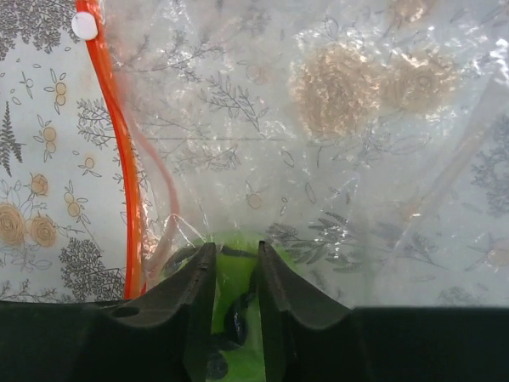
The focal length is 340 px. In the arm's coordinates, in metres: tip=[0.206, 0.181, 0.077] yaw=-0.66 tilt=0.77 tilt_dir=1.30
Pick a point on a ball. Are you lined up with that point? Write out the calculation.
Ball: pixel (238, 290)
Going straight down, the gripper lands at: (274, 222)
Offset right in the picture ≈ 0.001 m
Offset up in the picture ≈ -0.019 m
Picture right, in the arm's axes = (cos(yaw), sin(yaw)) = (cos(-0.66), sin(-0.66)) = (0.790, -0.613)
Picture up, in the arm's axes = (-sin(yaw), cos(yaw)) = (0.613, 0.790)
Move = offset right × picture right + offset up × picture up = 0.001 × (0.790, -0.613) + (-0.019) × (0.613, 0.790) = (-0.011, -0.016) m
Target = tip + move = (0.206, 0.181) + (-0.011, -0.016) = (0.195, 0.165) m
Length of the move = √((-0.011)² + (-0.016)²) = 0.019 m
Lined up (within 0.02 m)? 0.019 < 0.02, so yes
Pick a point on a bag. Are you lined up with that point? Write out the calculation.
Bag: pixel (308, 170)
Going straight down, the gripper lands at: (274, 222)
Offset right in the picture ≈ 0.019 m
Offset up in the picture ≈ 0.033 m
Picture right, in the arm's axes = (cos(yaw), sin(yaw)) = (cos(-0.66), sin(-0.66)) = (0.790, -0.613)
Picture up, in the arm's axes = (-sin(yaw), cos(yaw)) = (0.613, 0.790)
Move = offset right × picture right + offset up × picture up = 0.019 × (0.790, -0.613) + 0.033 × (0.613, 0.790) = (0.035, 0.014) m
Target = tip + move = (0.206, 0.181) + (0.035, 0.014) = (0.241, 0.195) m
Length of the move = √(0.035² + 0.014²) = 0.038 m
Lined up (within 0.02 m)? 0.038 ≥ 0.02, so no
